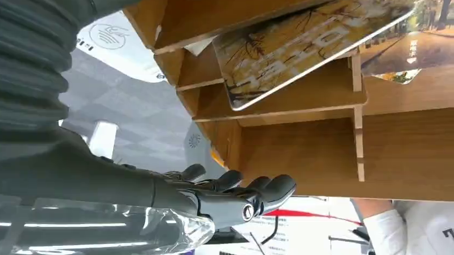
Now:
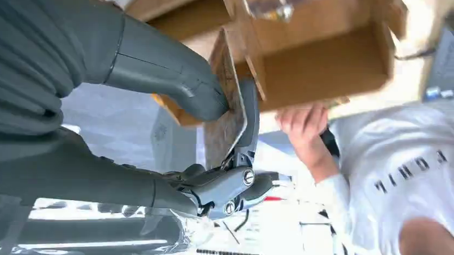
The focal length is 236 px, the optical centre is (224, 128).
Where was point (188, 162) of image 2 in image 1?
[221, 172]
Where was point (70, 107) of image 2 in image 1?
[111, 106]
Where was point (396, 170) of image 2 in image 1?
out of view
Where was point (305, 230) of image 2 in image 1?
[335, 245]
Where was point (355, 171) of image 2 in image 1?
[415, 209]
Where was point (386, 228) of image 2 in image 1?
out of view
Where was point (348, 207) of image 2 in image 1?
[405, 251]
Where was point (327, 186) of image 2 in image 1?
[378, 222]
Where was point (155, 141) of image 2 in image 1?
[189, 148]
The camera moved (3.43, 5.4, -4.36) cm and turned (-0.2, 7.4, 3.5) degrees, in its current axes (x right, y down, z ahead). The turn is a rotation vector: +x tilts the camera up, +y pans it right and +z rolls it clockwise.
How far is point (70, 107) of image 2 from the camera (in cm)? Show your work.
Same point in image 1: (111, 106)
Lens distortion: small
Without the rotation = (111, 106) rotated by (0.2, -7.4, -3.5) degrees = (70, 112)
Disparity in y = 112 - 107 = 5 px, too small to triangulate
Estimated depth: about 219.0 cm
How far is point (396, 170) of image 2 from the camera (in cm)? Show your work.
Same point in image 1: out of view, so can't triangulate
Estimated depth: about 70.4 cm
